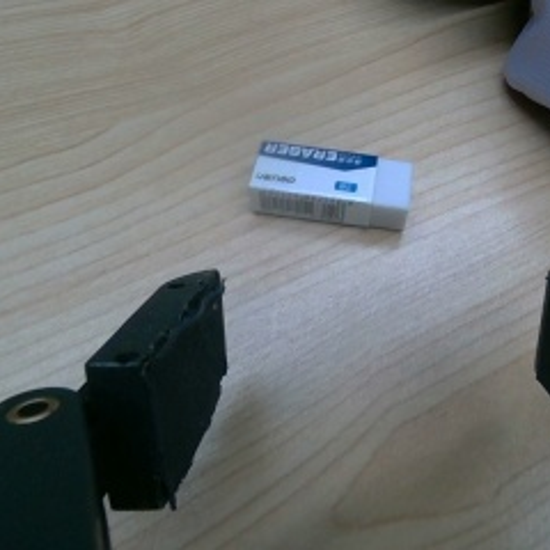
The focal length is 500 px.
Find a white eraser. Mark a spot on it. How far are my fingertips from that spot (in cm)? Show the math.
Where the fingertips would meet: at (377, 308), depth ≈ 11.4 cm
White eraser: at (319, 184), depth ≈ 13.2 cm
Ahead = object depth − fingertip depth = 13.2 − 11.4 = 1.8 cm
Right of the fingertips ≈ -1.4 cm
Down from the fingertips ≈ -3.2 cm
Straight-line distance = √(ahead² + right² + down²) = √(1.8² + (-1.4)² + (-3.2)²) = 3.9 cm
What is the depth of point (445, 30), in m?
0.188
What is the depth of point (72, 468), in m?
0.053
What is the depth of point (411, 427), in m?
0.113
